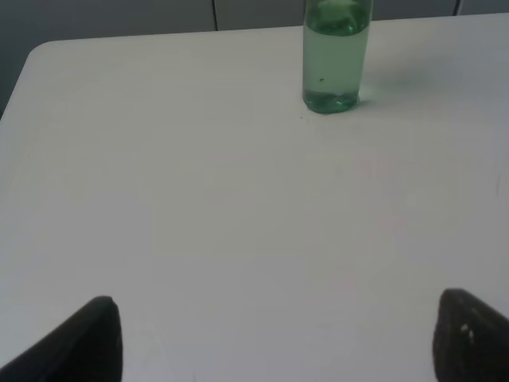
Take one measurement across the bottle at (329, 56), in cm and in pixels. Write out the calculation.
Physical size ≈ 6.1 cm
Edges: (304, 56), (363, 57)
Size in the image = √((363 − 304)² + (57 − 56)²) = 59 px
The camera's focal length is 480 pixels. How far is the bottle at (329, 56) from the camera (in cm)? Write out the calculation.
Distance = focal length × physical size ÷ size in the image = 480 × 6.1 ÷ 59 = 49.6 cm
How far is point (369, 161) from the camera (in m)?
0.498
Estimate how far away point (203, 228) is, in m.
0.448
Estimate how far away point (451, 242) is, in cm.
43.3
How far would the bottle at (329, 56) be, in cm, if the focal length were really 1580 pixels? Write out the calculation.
Distance = focal length × physical size ÷ size in the image = 1580 × 6.1 ÷ 59 = 163.4 cm
